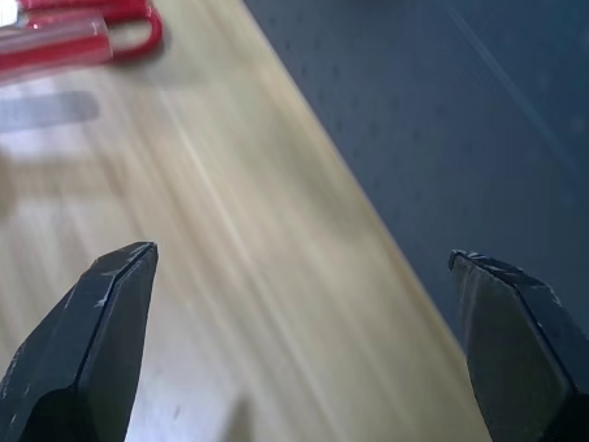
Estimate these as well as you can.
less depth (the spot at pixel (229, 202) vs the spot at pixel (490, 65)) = the spot at pixel (490, 65)
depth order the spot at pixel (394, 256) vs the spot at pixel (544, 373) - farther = the spot at pixel (394, 256)
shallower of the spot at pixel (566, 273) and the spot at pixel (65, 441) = the spot at pixel (65, 441)
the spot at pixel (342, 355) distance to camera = 27.8cm
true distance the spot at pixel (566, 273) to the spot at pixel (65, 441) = 23.4cm
